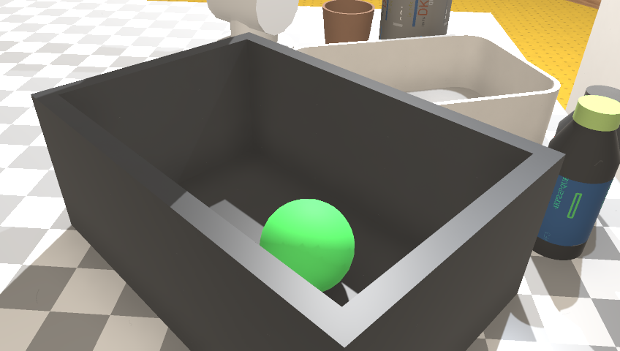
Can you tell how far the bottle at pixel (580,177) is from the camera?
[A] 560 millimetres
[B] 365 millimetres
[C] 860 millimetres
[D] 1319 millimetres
[B]
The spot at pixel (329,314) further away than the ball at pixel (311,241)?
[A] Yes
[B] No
[B]
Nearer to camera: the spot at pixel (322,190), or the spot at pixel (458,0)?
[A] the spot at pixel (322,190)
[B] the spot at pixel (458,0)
[A]
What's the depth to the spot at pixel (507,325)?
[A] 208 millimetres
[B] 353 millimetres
[B]
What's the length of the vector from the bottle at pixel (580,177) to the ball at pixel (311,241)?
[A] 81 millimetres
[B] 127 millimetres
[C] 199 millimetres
[C]
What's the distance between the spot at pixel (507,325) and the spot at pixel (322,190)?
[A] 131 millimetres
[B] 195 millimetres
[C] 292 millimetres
[B]
